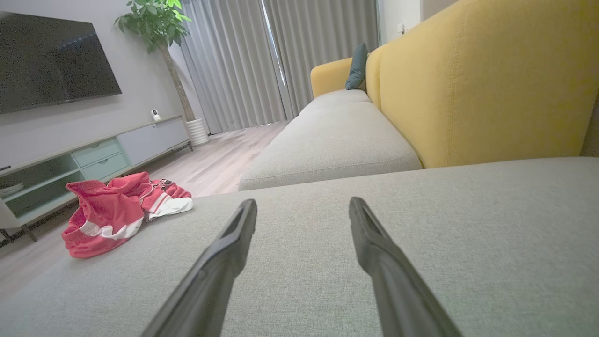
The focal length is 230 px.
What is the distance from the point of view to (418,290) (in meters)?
0.062

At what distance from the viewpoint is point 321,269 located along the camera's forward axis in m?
0.255

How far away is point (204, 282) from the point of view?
0.067 meters

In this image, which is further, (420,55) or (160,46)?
(160,46)

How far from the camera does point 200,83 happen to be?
3884 mm

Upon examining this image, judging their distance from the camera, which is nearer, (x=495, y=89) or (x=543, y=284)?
(x=543, y=284)

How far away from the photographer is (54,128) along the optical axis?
6.343 ft

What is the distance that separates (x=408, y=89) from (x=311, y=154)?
389mm

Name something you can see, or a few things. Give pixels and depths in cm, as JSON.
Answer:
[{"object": "black flat television", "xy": [52, 61], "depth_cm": 188.4}]

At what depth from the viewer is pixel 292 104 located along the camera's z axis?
3.797 metres

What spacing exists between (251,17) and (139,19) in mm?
1468

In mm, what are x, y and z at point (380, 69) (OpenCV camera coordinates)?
(486, -710, 1374)

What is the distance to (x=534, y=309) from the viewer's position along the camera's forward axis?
0.562 ft

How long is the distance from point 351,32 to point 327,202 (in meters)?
3.661

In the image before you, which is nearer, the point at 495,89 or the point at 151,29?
the point at 495,89

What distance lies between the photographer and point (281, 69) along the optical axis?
358.0cm

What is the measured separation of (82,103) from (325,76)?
253.0cm

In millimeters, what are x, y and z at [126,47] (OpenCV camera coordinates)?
(-2074, -1676, 2664)
